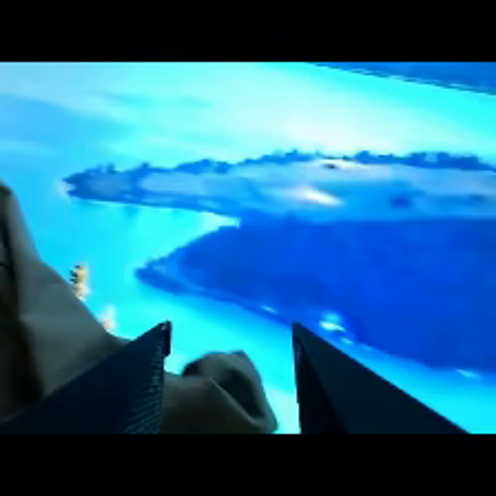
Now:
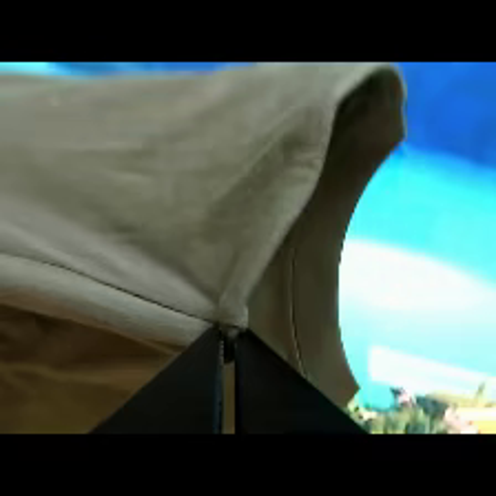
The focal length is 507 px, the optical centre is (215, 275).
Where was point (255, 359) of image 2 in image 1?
on the gripper
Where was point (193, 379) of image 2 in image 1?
on the gripper
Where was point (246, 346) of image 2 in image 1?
on the gripper
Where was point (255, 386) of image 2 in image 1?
on the gripper
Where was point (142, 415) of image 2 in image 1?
on the gripper
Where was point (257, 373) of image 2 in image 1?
on the gripper
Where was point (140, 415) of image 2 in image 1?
on the gripper
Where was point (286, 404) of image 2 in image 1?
on the gripper
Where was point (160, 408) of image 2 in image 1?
on the gripper
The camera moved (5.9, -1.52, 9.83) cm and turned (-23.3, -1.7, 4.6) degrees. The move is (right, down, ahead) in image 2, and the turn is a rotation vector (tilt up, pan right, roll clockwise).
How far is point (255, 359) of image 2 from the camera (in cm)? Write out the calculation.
Same point in image 1: it moves with the camera, so can't triangulate
Depth ≈ 13.3 cm
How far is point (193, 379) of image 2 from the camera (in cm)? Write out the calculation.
Same point in image 1: it moves with the camera, so can't triangulate
Depth ≈ 12.1 cm
